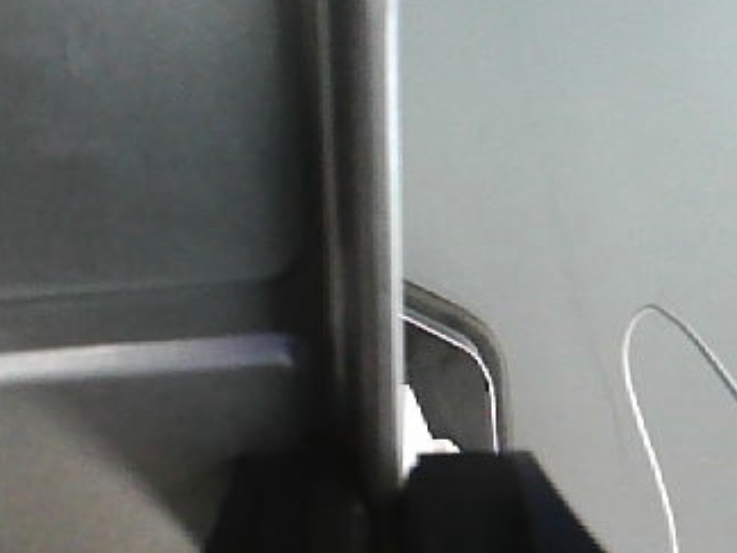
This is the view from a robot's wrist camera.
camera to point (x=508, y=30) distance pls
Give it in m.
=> ~0.997 m
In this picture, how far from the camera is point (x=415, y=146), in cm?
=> ~115.7 cm
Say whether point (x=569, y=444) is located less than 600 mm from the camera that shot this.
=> no
